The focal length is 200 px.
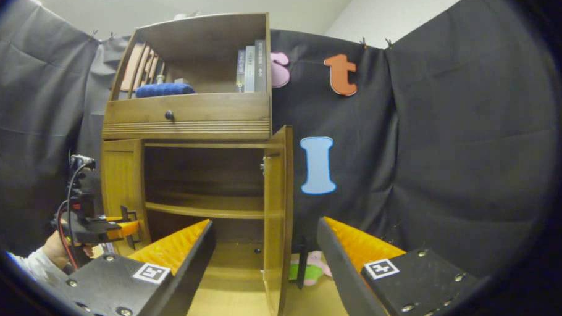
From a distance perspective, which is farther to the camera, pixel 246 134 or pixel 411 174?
pixel 411 174

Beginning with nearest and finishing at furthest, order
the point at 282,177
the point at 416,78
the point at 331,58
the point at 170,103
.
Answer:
the point at 282,177, the point at 170,103, the point at 416,78, the point at 331,58

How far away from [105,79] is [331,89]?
1273 millimetres

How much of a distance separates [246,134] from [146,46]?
0.75 meters

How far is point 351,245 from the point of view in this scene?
11.1 centimetres

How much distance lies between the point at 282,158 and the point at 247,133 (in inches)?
10.99

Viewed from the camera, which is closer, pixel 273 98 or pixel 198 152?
pixel 198 152

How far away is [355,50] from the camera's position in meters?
1.04

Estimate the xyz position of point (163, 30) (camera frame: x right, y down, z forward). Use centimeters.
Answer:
(-51.2, -63.2, 58.5)

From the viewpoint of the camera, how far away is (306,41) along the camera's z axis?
98.4 cm

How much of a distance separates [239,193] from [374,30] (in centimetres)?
174.9

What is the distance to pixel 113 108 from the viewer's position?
1.464 feet

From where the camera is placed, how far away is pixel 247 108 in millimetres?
520

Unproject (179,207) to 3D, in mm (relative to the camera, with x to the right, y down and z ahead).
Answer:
(-324, 189, 567)

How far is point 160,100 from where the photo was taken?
481 millimetres

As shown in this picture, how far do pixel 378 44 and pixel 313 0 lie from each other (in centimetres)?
132.8

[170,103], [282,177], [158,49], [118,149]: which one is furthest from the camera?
[158,49]

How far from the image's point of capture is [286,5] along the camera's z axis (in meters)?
1.77

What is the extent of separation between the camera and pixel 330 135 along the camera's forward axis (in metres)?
0.97

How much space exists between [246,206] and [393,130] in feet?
2.98

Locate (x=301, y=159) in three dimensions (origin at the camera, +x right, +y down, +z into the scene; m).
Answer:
(0.100, 0.010, 0.950)

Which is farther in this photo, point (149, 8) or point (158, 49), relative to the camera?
point (149, 8)

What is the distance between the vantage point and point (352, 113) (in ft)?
3.26
